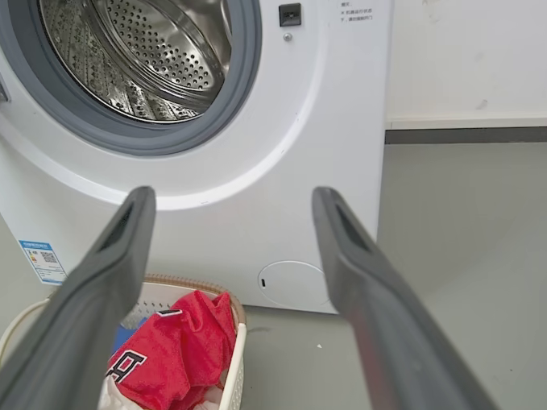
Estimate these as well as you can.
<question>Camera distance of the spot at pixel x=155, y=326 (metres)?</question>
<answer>It's about 0.499 metres away.</answer>
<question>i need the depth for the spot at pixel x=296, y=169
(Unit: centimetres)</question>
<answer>I'd say 49.1 centimetres.</answer>
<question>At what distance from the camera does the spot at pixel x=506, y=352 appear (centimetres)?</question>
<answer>The depth is 62.2 centimetres.</answer>
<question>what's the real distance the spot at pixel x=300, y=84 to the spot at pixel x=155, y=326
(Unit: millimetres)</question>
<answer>Straight line: 344 millimetres.</answer>
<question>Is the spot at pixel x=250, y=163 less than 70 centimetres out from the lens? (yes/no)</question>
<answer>yes</answer>
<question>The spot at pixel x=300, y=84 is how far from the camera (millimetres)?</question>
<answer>The depth is 441 millimetres.</answer>
